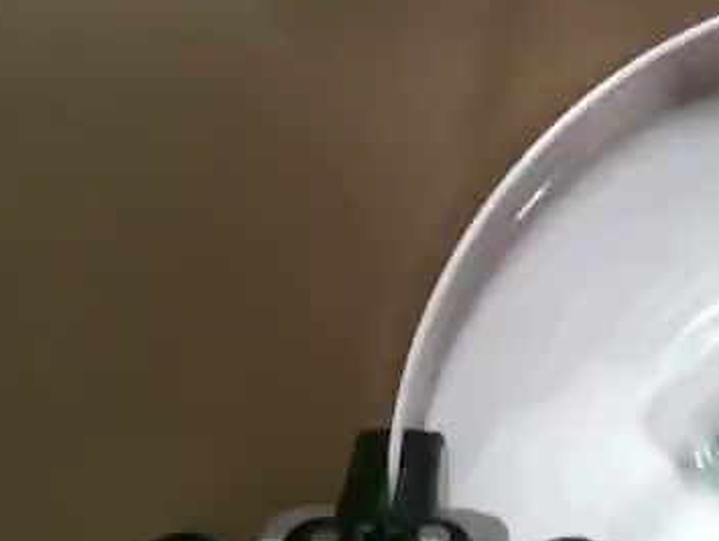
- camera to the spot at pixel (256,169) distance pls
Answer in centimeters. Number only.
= 14.8
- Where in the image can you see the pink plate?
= (665,271)
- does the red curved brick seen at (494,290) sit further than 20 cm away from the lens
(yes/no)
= Red curved brick not visible
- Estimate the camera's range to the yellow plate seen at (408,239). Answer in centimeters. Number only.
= Not in view
